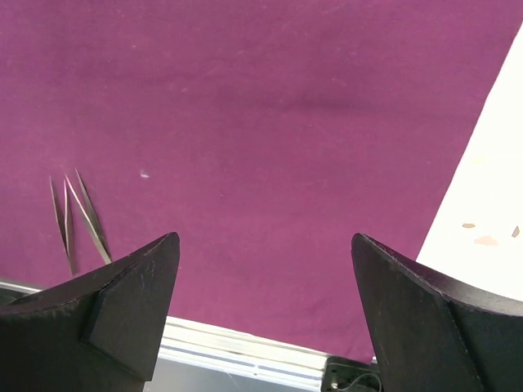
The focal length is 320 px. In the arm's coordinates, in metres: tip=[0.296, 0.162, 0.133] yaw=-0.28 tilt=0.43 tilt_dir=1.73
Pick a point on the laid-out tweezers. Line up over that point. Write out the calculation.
Laid-out tweezers: pixel (64, 218)
Spot straight below the gripper: (295, 153)
Gap right in the image ≈ -0.242 m
Gap up in the image ≈ -0.091 m
Image right, in the arm's axes = (cos(yaw), sin(yaw)) = (cos(-0.28), sin(-0.28)) = (0.961, -0.276)
Image up, in the arm's axes = (-sin(yaw), cos(yaw)) = (0.276, 0.961)
Move = gap right · image right + gap up · image up = -0.242 · (0.961, -0.276) + (-0.091) · (0.276, 0.961) = (-0.258, -0.021) m
Target = tip + move = (0.296, 0.162) + (-0.258, -0.021) = (0.038, 0.141) m
Distance to move = √((-0.258)² + (-0.021)²) = 0.259 m
Lined up already (within 0.02 m)? 0.259 ≥ 0.02, so no
